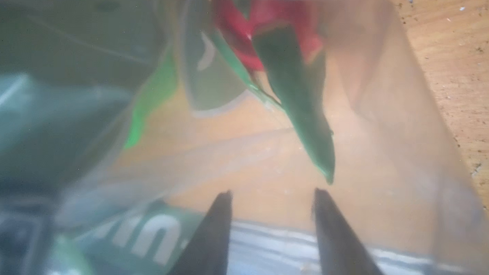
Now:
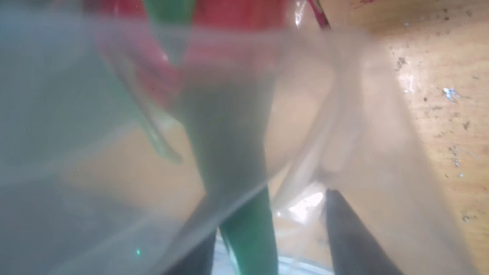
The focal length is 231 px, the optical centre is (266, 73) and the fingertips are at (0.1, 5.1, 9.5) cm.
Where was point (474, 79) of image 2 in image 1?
[425, 59]
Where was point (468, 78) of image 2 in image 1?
[422, 58]
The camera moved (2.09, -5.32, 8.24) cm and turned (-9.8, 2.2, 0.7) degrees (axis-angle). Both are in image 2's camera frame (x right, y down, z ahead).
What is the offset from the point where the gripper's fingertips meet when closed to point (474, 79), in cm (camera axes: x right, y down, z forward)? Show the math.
Same point in image 1: (425, 59)
Lens distortion: small
With the camera's turn undone = (425, 59) rotated by (9.8, -2.2, -0.7) degrees = (416, 17)
Parallax in y = 17 − 79 = -62 px
Pixels from centre = 17 − 73 = -56 px
Depth = (focal length × move down − pixels from centre × move ahead) / parallax = (231 × (-5.32) − (-56) × 8.24) / (-62) = (-1228.92 − (-461.44)) / (-62) = -767.48 / (-62) = 12.4 cm
Right of the camera = (x − centre x) × depth / focal length = (474 − 266) × 12.4 / 231 = 11.2 cm
Down from the camera = (y − centre y) × depth / focal length = (79 − 73) × 12.4 / 231 = 0.3 cm
Offset = (right, down, depth) − fingertips = (11.2, 0.3, 12.4) − (0.1, 5.1, 9.5) = (11.1, -4.8, 2.9) cm
Between the fingers? no
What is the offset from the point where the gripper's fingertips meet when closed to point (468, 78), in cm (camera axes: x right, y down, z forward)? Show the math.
Same point in image 1: (422, 58)
Lens distortion: small
With the camera's turn undone = (422, 58) rotated by (9.8, -2.2, -0.7) degrees = (413, 16)
Parallax in y = 16 − 78 = -62 px
Pixels from centre = 16 − 73 = -57 px
Depth = (focal length × move down − pixels from centre × move ahead) / parallax = (231 × (-5.32) − (-57) × 8.24) / (-62) = (-1228.92 − (-469.68)) / (-62) = -759.24 / (-62) = 12.2 cm
Right of the camera = (x − centre x) × depth / focal length = (468 − 266) × 12.2 / 231 = 10.7 cm
Down from the camera = (y − centre y) × depth / focal length = (78 − 73) × 12.2 / 231 = 0.3 cm
Offset = (right, down, depth) − fingertips = (10.7, 0.3, 12.2) − (0.1, 5.1, 9.5) = (10.6, -4.8, 2.7) cm
Between the fingers? no
